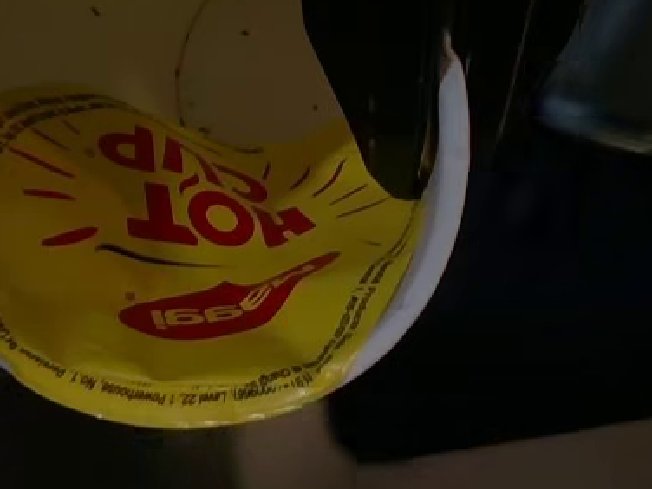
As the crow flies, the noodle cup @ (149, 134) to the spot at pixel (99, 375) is 0.064 m.
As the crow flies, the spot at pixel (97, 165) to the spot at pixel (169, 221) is 0.017 m.
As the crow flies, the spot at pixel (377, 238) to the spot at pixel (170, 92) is 0.068 m.
